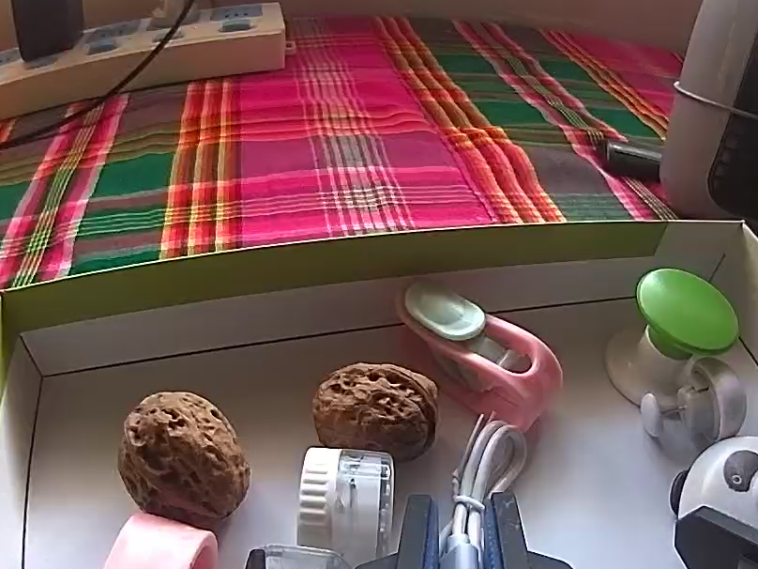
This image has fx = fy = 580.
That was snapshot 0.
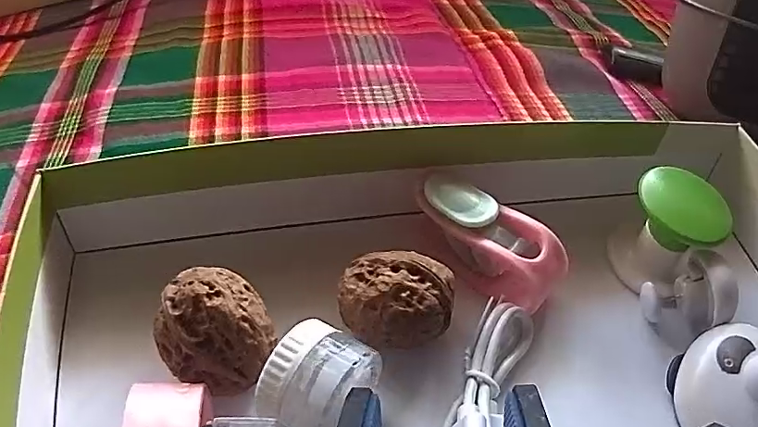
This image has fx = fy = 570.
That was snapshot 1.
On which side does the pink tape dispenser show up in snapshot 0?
right
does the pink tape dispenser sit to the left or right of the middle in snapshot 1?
right
